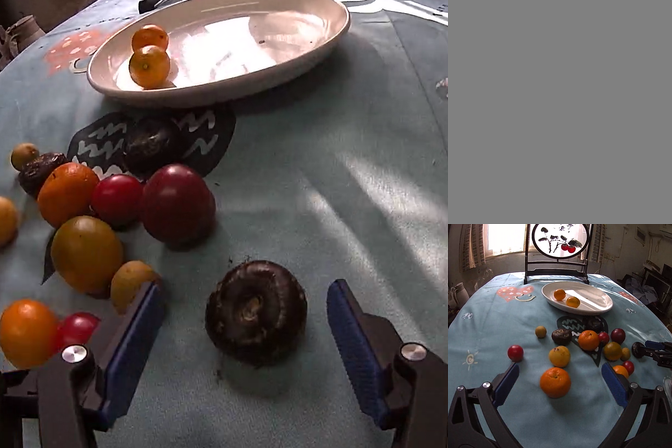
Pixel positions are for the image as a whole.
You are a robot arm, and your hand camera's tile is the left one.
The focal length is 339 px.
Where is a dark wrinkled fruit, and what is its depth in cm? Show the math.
Position in the image: (255, 318)
Edge pixels: (212, 291), (303, 332)
Apparent size = √((303 - 212)² + (332 - 291)²) = 100 px
True size ≈ 3.9 cm
Depth = focal length × true size / apparent size = 339 × 3.9 / 100 = 13.2 cm
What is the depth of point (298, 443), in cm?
10.2
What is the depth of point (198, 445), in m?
0.108
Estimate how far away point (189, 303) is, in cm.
15.5
